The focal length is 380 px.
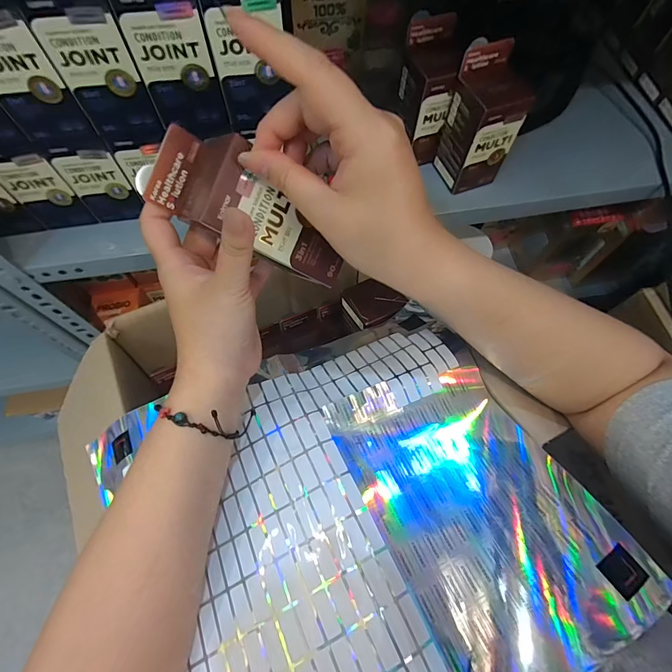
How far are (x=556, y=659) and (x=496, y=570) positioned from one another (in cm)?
5.0

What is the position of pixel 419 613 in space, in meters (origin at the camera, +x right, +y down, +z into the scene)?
(0.052, 0.172, 0.233)

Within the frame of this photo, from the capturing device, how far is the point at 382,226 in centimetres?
21.0

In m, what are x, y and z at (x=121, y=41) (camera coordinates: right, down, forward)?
(-0.162, -0.222, 0.283)

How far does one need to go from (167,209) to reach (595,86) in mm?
656

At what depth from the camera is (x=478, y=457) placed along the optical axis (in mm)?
302

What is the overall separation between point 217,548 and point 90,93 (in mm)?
375

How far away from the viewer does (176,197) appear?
265 mm

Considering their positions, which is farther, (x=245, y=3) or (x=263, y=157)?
(x=245, y=3)

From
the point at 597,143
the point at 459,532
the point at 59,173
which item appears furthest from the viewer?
the point at 597,143

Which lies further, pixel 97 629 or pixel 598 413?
pixel 598 413

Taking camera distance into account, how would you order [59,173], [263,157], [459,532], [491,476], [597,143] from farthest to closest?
[597,143] > [59,173] > [491,476] > [459,532] > [263,157]

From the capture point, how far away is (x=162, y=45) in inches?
11.33

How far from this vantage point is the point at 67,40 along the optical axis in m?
0.276

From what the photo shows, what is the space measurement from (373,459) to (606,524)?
15.5 cm

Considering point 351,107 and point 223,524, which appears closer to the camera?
point 351,107

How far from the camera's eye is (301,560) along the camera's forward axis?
24.6 centimetres

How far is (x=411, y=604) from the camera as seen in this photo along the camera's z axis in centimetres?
23.4

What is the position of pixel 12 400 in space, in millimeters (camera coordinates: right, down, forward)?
(-737, 147, 856)

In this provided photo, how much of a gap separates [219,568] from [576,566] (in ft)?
0.773

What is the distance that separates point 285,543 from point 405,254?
0.203 metres

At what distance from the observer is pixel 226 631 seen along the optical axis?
235 mm

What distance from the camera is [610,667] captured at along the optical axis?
0.679ft
